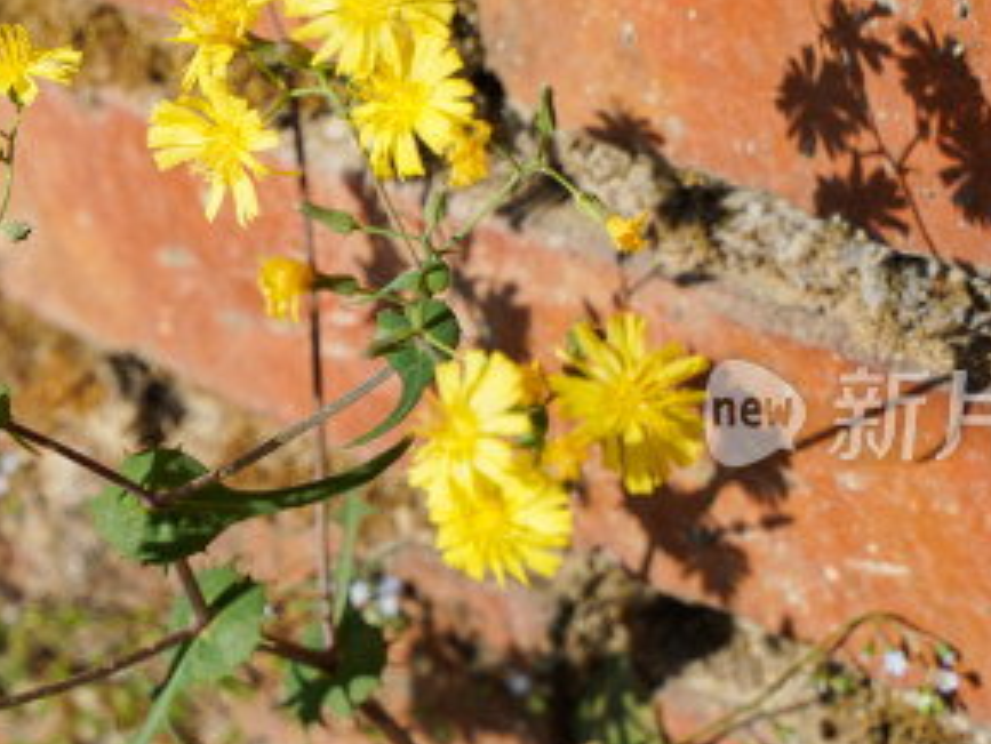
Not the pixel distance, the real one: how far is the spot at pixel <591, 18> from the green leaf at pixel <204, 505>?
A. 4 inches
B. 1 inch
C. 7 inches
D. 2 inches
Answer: A
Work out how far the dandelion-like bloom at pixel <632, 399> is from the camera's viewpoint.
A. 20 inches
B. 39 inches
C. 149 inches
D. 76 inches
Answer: A
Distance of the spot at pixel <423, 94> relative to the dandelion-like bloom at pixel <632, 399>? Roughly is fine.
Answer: 2 inches.
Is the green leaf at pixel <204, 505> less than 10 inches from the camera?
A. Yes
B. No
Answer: B
